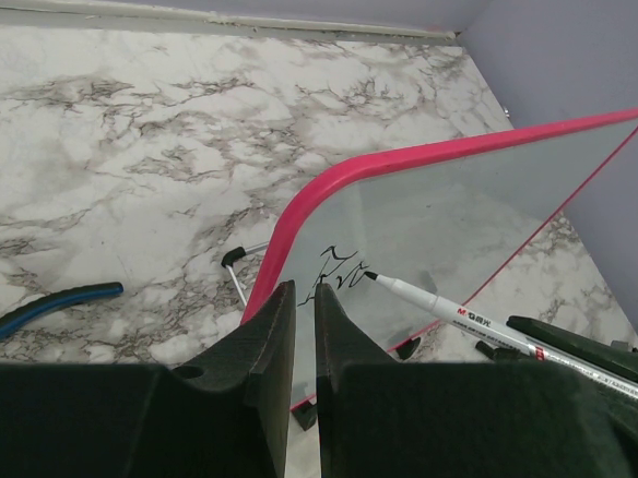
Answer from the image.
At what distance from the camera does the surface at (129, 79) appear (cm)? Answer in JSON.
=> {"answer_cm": 43.8}
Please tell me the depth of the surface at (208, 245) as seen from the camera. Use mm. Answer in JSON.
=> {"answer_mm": 408}
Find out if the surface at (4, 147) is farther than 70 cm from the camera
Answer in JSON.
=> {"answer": false}
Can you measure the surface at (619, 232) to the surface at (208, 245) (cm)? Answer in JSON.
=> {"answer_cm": 71.7}
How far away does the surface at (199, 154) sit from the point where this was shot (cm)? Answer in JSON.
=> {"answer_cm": 44.3}
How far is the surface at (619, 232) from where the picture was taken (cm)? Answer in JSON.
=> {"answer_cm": 73.9}
